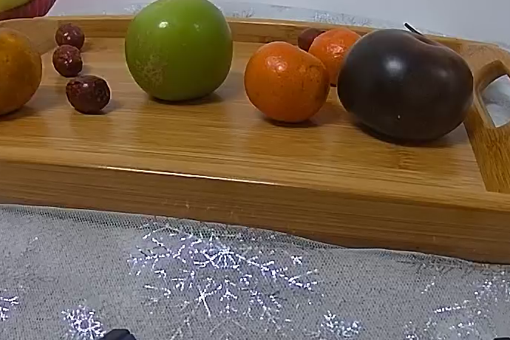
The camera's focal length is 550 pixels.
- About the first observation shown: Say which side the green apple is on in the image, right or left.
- left
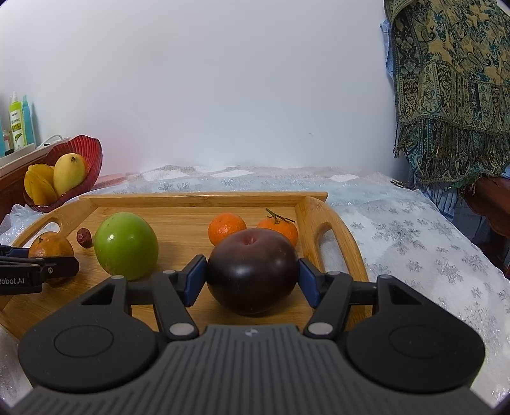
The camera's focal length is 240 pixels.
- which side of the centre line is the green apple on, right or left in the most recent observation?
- left
